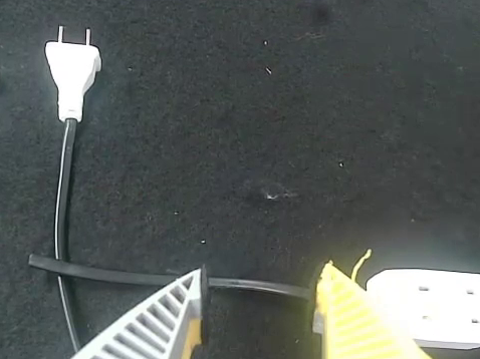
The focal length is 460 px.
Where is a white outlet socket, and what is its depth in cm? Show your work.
Location: (437, 308)
Endpoints: (430, 347), (434, 269)
Apparent size = √((434 − 430)² + (347 − 269)²) = 78 px
True size ≈ 3.2 cm
Distance = focal length × true size ÷ apparent size = 460 × 3.2 ÷ 78 = 18.9 cm
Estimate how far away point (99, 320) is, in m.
0.176
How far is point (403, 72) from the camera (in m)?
0.272
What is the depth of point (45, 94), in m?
0.219
